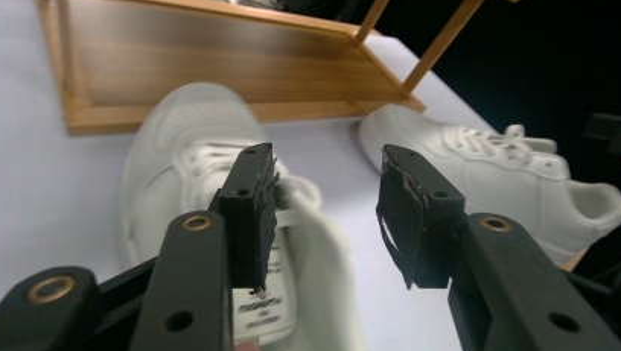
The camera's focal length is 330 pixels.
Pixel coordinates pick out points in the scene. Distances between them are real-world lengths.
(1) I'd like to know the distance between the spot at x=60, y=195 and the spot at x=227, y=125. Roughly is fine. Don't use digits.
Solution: Eleven centimetres
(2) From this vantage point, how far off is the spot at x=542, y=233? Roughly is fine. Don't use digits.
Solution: Thirty-three centimetres
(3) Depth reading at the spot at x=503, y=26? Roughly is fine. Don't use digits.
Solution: One hundred seventeen centimetres
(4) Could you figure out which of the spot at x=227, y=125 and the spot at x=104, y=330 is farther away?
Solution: The spot at x=227, y=125
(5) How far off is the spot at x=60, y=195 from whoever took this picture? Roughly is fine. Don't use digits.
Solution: Twenty-one centimetres
